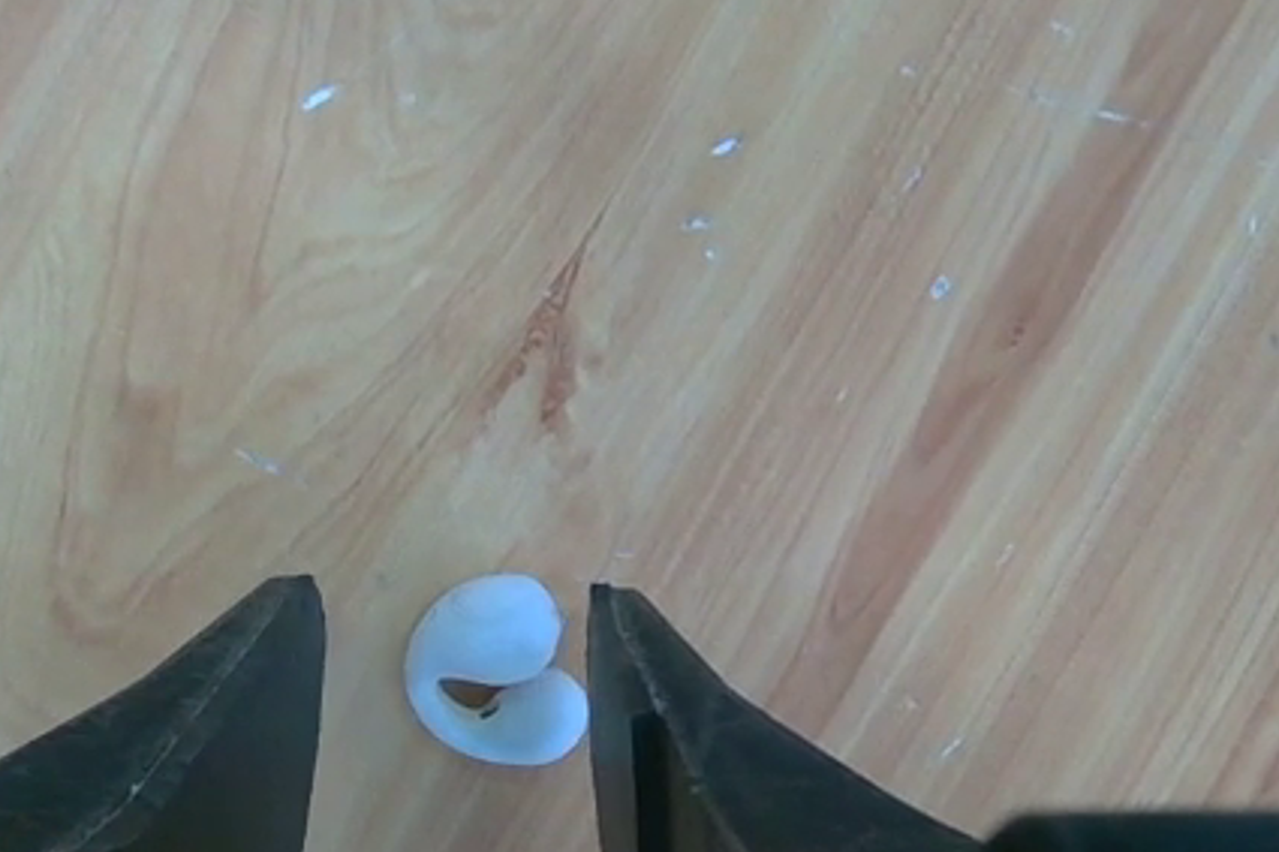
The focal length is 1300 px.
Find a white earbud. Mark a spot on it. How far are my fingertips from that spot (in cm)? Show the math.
Where the fingertips would meet: at (450, 624), depth ≈ 14.9 cm
White earbud: at (483, 639), depth ≈ 18.0 cm
Forward = object depth - fingertip depth = 18.0 - 14.9 = 3.1 cm
Right of the fingertips ≈ 0.3 cm
Down from the fingertips ≈ 0.6 cm
Distance = √(forward² + right² + down²) = √(3.1² + 0.3² + 0.6²) = 3.2 cm
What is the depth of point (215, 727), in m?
0.100
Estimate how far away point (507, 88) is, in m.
0.163
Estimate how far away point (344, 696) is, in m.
0.176
